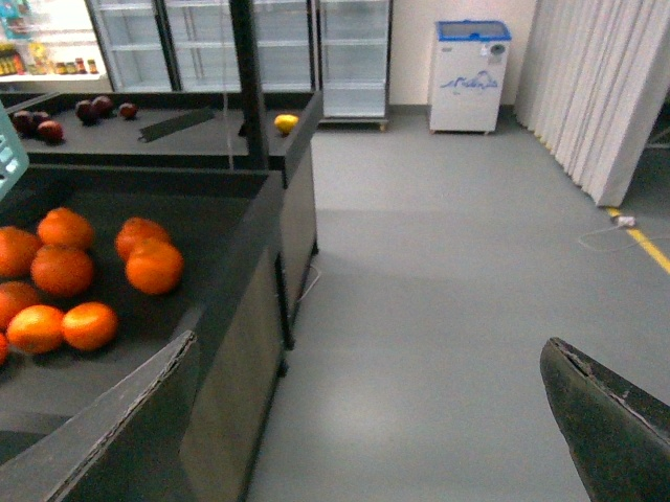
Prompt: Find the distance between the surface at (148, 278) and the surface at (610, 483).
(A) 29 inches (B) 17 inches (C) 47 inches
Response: (A) 29 inches

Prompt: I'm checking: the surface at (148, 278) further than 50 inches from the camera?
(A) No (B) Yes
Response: (A) No

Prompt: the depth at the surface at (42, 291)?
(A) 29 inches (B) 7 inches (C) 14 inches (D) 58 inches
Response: (A) 29 inches

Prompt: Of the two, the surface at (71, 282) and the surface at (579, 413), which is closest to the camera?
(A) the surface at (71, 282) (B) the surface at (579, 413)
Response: (B) the surface at (579, 413)

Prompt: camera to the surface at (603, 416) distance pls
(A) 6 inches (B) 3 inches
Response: (B) 3 inches

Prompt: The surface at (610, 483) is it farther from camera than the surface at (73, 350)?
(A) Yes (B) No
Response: (B) No

